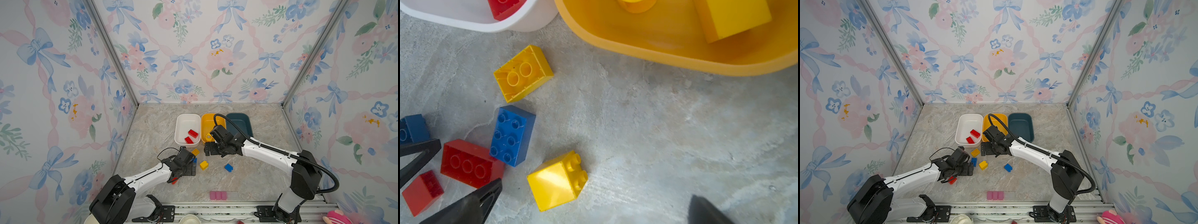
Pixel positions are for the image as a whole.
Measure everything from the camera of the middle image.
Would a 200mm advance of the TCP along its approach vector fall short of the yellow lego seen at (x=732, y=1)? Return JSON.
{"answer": false}
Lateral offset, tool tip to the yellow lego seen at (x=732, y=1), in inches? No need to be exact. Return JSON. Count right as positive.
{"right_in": 4}
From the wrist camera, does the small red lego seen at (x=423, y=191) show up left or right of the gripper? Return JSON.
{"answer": "left"}
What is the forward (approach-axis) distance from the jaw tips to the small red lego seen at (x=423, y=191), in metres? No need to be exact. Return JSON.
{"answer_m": 0.12}
